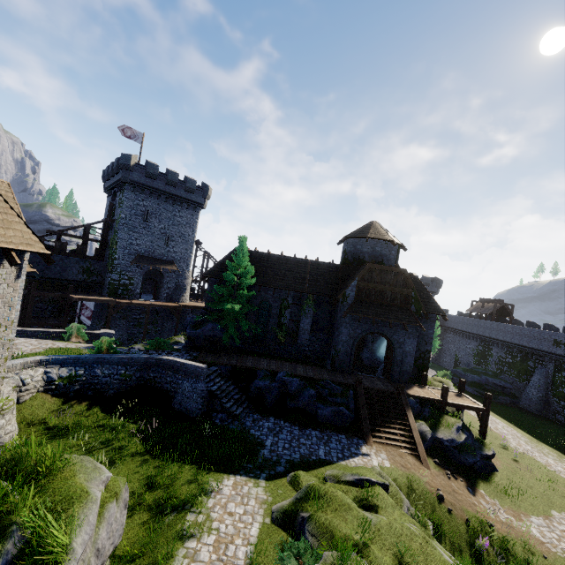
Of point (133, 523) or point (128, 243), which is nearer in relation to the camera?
point (133, 523)

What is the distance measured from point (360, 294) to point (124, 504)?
19026 mm

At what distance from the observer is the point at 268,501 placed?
10.5m

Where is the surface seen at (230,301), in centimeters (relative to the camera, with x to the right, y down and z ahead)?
(-414, 152, 2266)

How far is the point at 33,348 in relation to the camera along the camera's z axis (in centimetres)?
1719

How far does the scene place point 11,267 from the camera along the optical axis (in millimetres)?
10617

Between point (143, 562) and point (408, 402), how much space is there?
16.7 meters

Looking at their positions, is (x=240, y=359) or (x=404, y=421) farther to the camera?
(x=240, y=359)

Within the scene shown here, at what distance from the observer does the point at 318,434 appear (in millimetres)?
16266

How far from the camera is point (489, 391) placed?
3828 cm

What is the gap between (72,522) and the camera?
6.01m

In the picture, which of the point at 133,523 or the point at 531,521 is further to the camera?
the point at 531,521

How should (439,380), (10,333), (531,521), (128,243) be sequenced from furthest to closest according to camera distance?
(128,243) → (439,380) → (531,521) → (10,333)

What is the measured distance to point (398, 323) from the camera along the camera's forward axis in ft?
74.2

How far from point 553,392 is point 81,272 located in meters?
58.2

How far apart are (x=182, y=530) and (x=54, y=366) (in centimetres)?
1093

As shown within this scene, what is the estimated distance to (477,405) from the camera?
1998cm

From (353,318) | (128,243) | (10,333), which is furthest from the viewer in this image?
(128,243)

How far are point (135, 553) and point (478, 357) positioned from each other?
5480cm

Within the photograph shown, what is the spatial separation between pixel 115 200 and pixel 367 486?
3979cm

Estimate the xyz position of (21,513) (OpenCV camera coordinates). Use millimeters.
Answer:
(-5216, 4616, 5648)

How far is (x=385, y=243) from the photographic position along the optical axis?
1026 inches

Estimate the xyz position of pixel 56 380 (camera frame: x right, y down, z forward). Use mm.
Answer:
(-11322, 4941, 14180)
